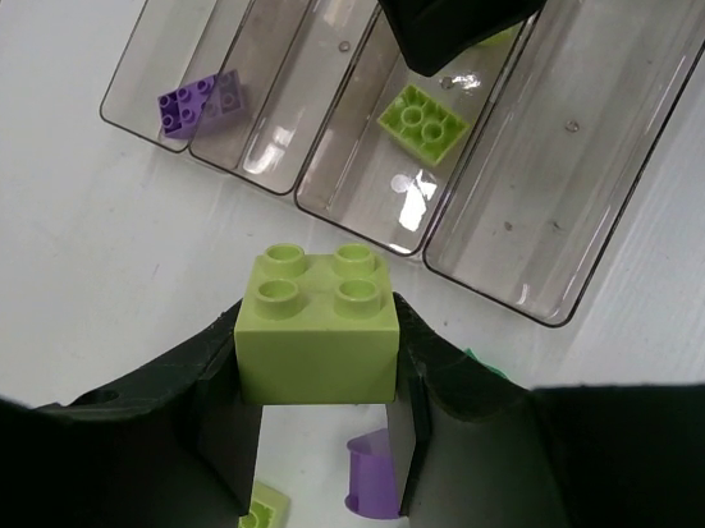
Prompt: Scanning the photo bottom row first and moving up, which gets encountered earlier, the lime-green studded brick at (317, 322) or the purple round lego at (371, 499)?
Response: the purple round lego

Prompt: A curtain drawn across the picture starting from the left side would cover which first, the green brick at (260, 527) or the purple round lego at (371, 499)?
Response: the green brick

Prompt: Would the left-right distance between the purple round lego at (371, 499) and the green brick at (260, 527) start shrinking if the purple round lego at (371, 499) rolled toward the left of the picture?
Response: yes

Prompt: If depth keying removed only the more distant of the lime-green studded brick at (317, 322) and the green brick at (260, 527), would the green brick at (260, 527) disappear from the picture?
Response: yes

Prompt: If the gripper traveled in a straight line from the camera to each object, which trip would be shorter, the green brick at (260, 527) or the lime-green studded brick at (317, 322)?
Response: the lime-green studded brick

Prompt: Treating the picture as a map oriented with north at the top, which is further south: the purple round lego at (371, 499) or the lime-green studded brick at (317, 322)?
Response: the purple round lego

